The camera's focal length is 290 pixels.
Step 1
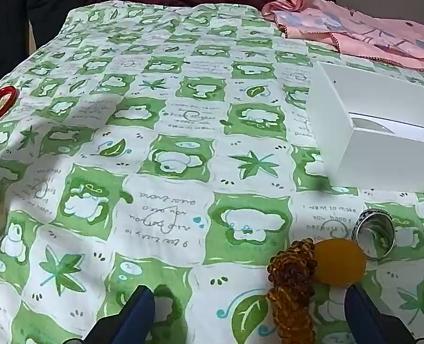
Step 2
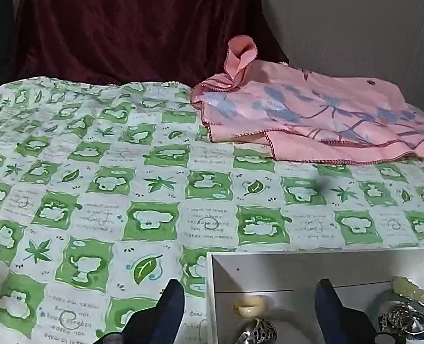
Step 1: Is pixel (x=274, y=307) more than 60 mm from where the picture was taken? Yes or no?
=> Yes
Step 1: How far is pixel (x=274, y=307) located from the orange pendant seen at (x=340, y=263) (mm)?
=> Around 39 mm
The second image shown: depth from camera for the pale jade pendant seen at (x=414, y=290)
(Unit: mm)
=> Around 165 mm
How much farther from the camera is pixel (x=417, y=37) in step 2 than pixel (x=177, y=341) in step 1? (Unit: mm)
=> 465 mm
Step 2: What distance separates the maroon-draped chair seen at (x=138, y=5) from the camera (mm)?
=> Around 418 mm
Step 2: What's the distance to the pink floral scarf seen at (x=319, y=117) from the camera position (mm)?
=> Around 397 mm
